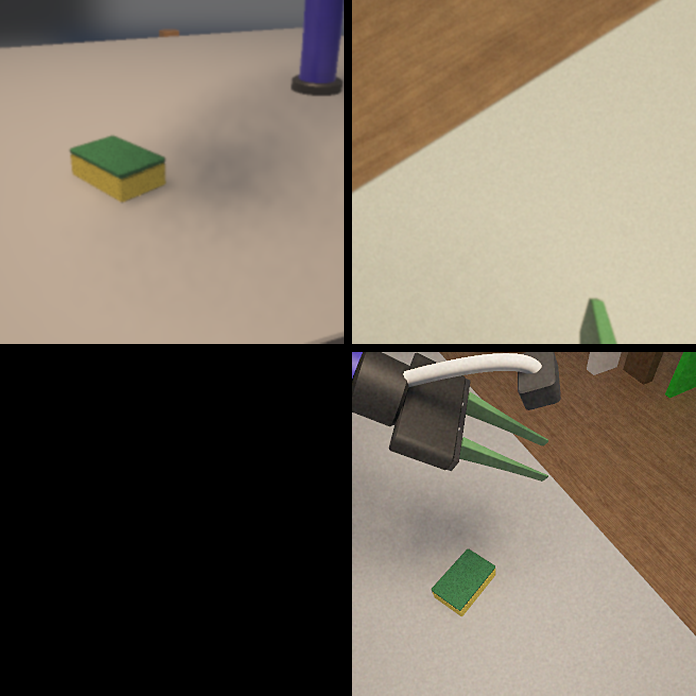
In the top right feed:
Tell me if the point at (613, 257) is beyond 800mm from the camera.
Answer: no
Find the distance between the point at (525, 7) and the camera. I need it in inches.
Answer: 52.5in
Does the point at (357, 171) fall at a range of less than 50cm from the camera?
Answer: no
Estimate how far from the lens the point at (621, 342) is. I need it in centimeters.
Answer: 34.7cm
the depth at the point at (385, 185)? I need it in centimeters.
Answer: 38.6cm
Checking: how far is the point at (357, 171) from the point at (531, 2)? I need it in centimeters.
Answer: 56.1cm
